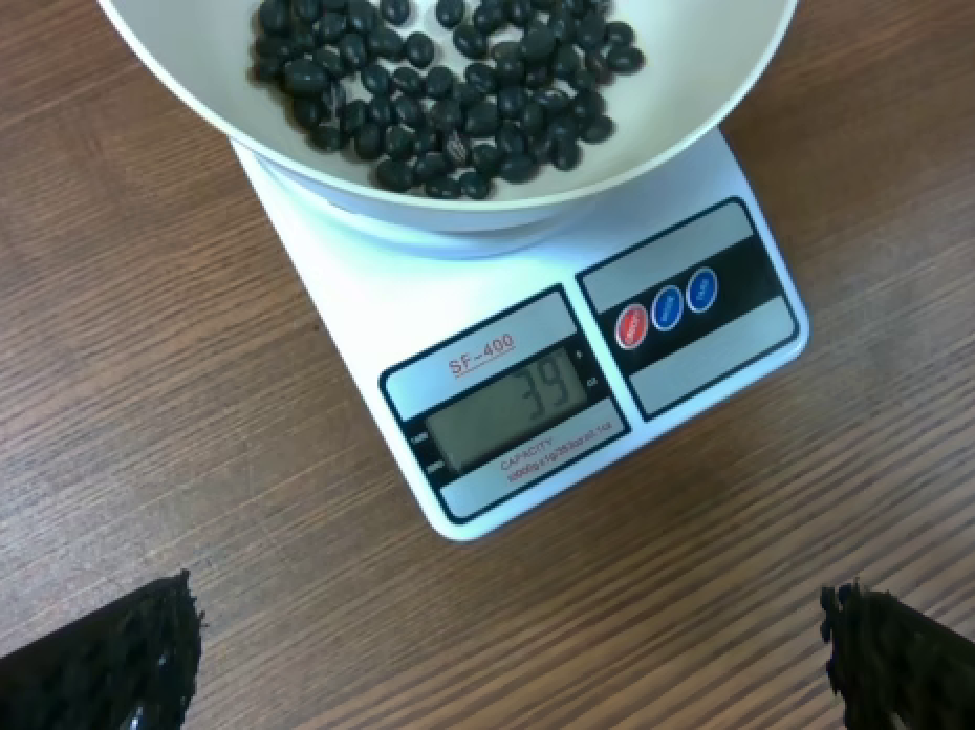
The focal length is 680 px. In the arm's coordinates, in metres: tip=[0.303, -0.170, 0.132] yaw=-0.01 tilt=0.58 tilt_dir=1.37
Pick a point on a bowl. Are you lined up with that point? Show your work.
Bowl: at (707, 40)
Spot straight below the gripper: (476, 527)
Offset right in the image: about 0.057 m
Offset up in the image: about 0.136 m
Image right, in the arm's axes = (cos(yaw), sin(yaw)) = (cos(-0.01), sin(-0.01)) = (1.000, -0.010)
Image up, in the arm's axes = (-sin(yaw), cos(yaw)) = (0.010, 1.000)
Move = offset right * image right + offset up * image up = 0.057 * (1.000, -0.010) + 0.136 * (0.010, 1.000) = (0.058, 0.135) m
New position = tip + move = (0.303, -0.170) + (0.058, 0.135) = (0.361, -0.035) m
Length of the move = sqrt(0.058^2 + 0.135^2) = 0.147 m
Lined up (within 0.02 m)? 0.147 >= 0.02, so no
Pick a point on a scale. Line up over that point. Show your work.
Scale: at (535, 355)
Spot straight below the gripper: (476, 527)
Offset right in the image: about 0.017 m
Offset up in the image: about 0.056 m
Image right, in the arm's axes = (cos(yaw), sin(yaw)) = (cos(-0.01), sin(-0.01)) = (1.000, -0.010)
Image up, in the arm's axes = (-sin(yaw), cos(yaw)) = (0.010, 1.000)
Move = offset right * image right + offset up * image up = 0.017 * (1.000, -0.010) + 0.056 * (0.010, 1.000) = (0.018, 0.056) m
New position = tip + move = (0.303, -0.170) + (0.018, 0.056) = (0.321, -0.114) m
Length of the move = sqrt(0.018^2 + 0.056^2) = 0.059 m
Lined up before the move (within 0.02 m)? 0.059 >= 0.02, so no
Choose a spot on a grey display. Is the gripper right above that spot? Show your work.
Grey display: at (516, 408)
Spot straight below the gripper: (476, 527)
Offset right in the image: about 0.012 m
Offset up in the image: about 0.038 m
Image right, in the arm's axes = (cos(yaw), sin(yaw)) = (cos(-0.01), sin(-0.01)) = (1.000, -0.010)
Image up, in the arm's axes = (-sin(yaw), cos(yaw)) = (0.010, 1.000)
Move = offset right * image right + offset up * image up = 0.012 * (1.000, -0.010) + 0.038 * (0.010, 1.000) = (0.012, 0.038) m
New position = tip + move = (0.303, -0.170) + (0.012, 0.038) = (0.315, -0.132) m
Length of the move = sqrt(0.012^2 + 0.038^2) = 0.040 m
Lined up (within 0.02 m)? 0.040 >= 0.02, so no
